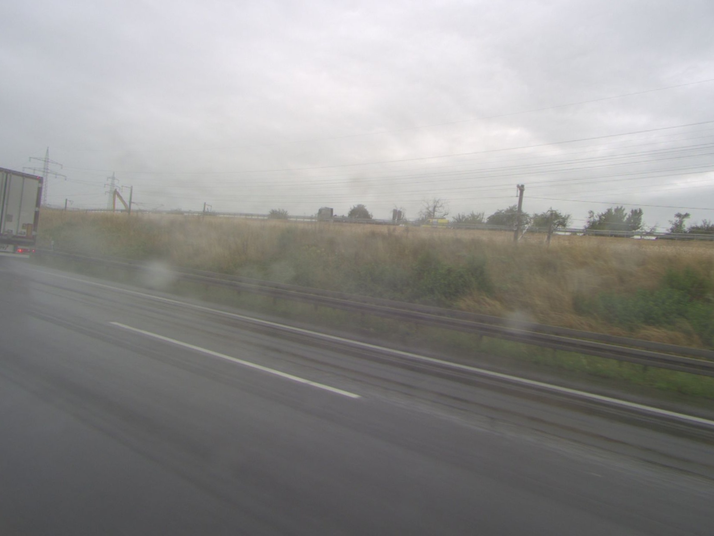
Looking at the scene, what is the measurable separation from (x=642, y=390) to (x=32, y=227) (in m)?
23.3

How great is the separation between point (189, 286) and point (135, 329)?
37.5 ft

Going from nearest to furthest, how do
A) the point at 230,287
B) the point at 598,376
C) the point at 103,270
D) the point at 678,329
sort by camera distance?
the point at 598,376 → the point at 678,329 → the point at 230,287 → the point at 103,270

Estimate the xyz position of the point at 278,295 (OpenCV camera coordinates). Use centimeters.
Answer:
(-283, 95, 1615)

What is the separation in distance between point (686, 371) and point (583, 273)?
7228 mm

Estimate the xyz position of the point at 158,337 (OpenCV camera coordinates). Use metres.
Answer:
(-3.47, 1.18, 7.92)

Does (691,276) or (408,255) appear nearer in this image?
(691,276)

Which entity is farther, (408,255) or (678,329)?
(408,255)

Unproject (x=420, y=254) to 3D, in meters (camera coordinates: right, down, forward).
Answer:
(3.02, -0.63, 20.78)

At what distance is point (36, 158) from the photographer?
19.9 m

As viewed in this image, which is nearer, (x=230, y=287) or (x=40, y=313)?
(x=230, y=287)

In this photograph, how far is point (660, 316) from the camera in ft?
40.8

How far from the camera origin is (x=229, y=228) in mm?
29907

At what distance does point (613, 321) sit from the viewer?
43.2 ft

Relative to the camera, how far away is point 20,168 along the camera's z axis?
19.5 m

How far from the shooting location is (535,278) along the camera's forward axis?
16.8 m

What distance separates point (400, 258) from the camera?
2047cm

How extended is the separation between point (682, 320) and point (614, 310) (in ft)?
5.87

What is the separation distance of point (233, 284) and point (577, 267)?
1336 centimetres

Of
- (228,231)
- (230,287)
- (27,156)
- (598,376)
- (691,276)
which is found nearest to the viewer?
(598,376)

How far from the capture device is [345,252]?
21537 millimetres

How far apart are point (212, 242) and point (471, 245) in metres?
15.6

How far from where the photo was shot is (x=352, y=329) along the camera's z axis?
46.7 ft
